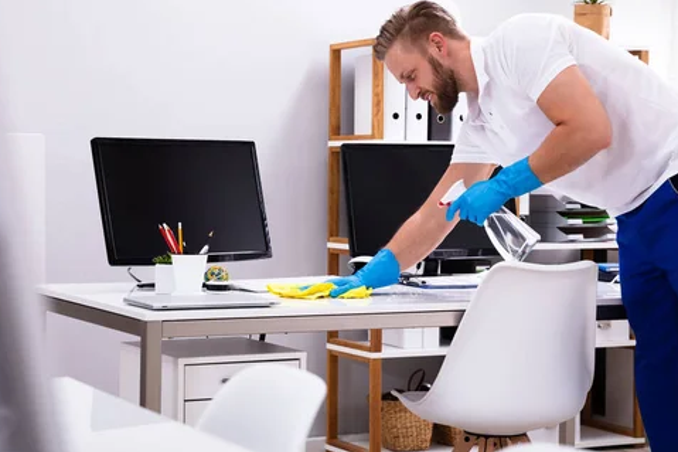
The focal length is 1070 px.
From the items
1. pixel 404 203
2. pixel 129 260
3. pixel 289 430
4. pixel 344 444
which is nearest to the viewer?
pixel 289 430

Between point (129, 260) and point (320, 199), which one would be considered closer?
point (129, 260)

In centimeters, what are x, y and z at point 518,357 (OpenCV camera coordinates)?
(39, 29, 235)

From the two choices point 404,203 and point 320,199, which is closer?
point 404,203

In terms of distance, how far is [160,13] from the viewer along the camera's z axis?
367 centimetres

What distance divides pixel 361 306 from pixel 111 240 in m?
0.60

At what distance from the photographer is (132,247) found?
8.08 ft

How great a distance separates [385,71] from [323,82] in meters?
0.34

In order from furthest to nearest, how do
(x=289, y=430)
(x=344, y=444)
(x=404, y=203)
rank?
(x=344, y=444), (x=404, y=203), (x=289, y=430)

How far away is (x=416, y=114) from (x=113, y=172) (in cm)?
156

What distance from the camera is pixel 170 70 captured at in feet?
12.1

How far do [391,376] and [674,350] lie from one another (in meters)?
1.84

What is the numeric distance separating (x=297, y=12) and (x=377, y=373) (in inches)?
52.6

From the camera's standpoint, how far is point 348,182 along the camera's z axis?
2.87 meters

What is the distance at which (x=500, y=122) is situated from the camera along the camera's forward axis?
2440 millimetres

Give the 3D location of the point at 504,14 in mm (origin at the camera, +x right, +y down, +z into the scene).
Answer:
(668, -851, 4330)

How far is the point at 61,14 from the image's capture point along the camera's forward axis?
137 inches

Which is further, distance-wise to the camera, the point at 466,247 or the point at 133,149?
the point at 466,247

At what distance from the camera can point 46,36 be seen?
3458mm

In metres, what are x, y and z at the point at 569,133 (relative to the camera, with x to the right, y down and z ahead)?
(0.47, -0.19, 2.17)

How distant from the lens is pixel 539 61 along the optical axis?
2.22 m

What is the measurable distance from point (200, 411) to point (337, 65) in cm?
185

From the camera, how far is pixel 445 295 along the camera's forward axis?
2561 mm
